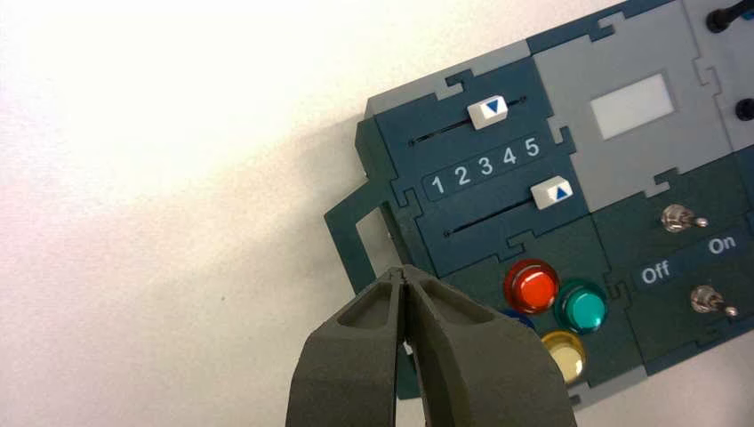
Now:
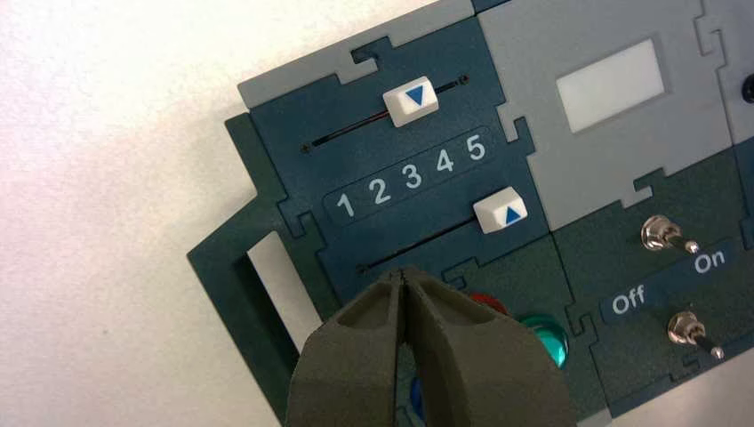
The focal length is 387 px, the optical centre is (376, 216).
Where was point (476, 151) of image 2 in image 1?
[532, 149]
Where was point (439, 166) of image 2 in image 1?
[505, 159]
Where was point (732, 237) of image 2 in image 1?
[739, 226]
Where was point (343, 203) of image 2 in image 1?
[436, 183]
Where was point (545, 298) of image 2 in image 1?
[587, 265]
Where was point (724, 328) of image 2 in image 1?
[740, 305]
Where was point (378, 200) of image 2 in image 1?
[461, 182]
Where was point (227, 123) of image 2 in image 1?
[359, 124]
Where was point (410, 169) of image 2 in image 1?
[484, 160]
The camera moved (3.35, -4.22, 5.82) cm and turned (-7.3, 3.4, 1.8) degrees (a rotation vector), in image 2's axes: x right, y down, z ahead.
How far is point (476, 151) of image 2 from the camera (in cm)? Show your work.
In image 1: (532, 149)
Lens distortion: small
With the camera's turn undone = (532, 149) rotated by (7.3, -3.4, -1.8) degrees = (507, 94)
Parallax in y = 94 − 151 = -57 px
Pixels from centre = 94 − 216 = -122 px
Depth = (focal length × move down − pixels from centre × move ahead) / parallax = (387 × (-4.22) − (-122) × 5.82) / (-57) = (-1633.14 − (-710.04)) / (-57) = -923.1 / (-57) = 16.2 cm
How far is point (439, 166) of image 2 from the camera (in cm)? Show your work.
In image 1: (505, 159)
Lens distortion: small
With the camera's turn undone = (505, 159) rotated by (7.3, -3.4, -1.8) degrees = (480, 105)
Parallax in y = 105 − 166 = -61 px
Pixels from centre = 105 − 216 = -111 px
Depth = (focal length × move down − pixels from centre × move ahead) / parallax = (387 × (-4.22) − (-111) × 5.82) / (-61) = (-1633.14 − (-646.02)) / (-61) = -987.12 / (-61) = 16.2 cm
